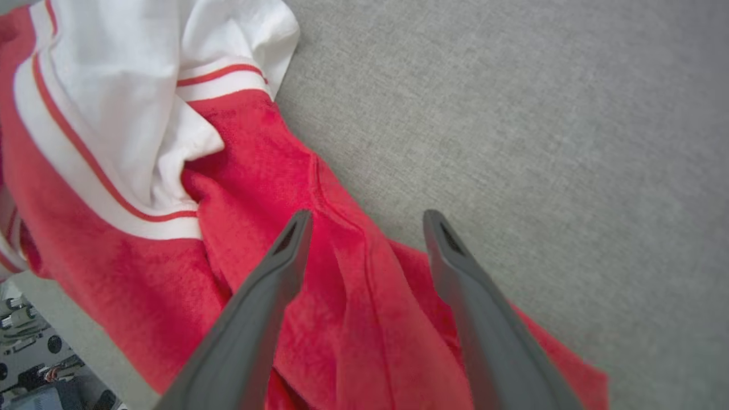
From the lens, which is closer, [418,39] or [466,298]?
[466,298]

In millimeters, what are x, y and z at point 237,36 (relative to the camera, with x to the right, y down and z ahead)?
(-63, -83, 138)

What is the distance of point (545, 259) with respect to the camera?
0.13m

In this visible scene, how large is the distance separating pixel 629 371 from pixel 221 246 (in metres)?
0.20

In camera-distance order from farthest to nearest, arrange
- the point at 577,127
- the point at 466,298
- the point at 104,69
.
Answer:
1. the point at 577,127
2. the point at 104,69
3. the point at 466,298

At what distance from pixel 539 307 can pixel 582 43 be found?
14.6 centimetres

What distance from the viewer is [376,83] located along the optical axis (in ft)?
0.49

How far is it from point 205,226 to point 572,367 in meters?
0.18

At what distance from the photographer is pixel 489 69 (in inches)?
5.86

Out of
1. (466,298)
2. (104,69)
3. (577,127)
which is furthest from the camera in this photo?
(577,127)

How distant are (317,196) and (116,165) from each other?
9.1 centimetres

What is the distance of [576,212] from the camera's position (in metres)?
0.13

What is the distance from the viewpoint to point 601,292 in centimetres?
12.7

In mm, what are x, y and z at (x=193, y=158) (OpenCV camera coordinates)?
(-82, -21, 133)

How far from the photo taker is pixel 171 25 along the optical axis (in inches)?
4.88

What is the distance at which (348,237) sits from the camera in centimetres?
12.8

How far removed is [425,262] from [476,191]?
0.04m

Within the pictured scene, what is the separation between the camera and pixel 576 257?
0.425 feet

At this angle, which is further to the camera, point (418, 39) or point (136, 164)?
point (418, 39)

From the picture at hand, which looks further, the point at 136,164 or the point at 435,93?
the point at 435,93

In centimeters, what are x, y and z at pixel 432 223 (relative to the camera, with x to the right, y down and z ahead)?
(2.4, 0.8, 9.6)

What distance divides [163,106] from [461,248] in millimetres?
142

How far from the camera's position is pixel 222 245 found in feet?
0.41
